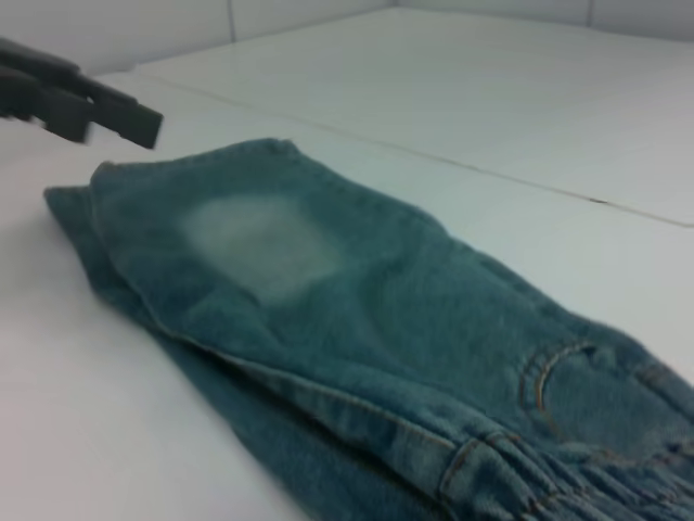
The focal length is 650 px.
Q: distance between the shorts near <358, 337> and pixel <426, 342>?
Answer:
Estimated: 1.4 inches.
Order pixel <580, 256> and pixel <206, 377> by distance to the camera: which is closest?
Answer:
Pixel <206, 377> is closer to the camera.
If you measured straight from pixel <475, 106> to pixel <206, 377> with a ruler, what would you get?
Answer:
Around 19.8 inches.
Less than 20 inches from the camera: is that where the shorts near <358, 337> is?
Answer:
Yes.
How far off is pixel <475, 106> from whoever took this picture?
Answer:
I'd estimate 28.8 inches.
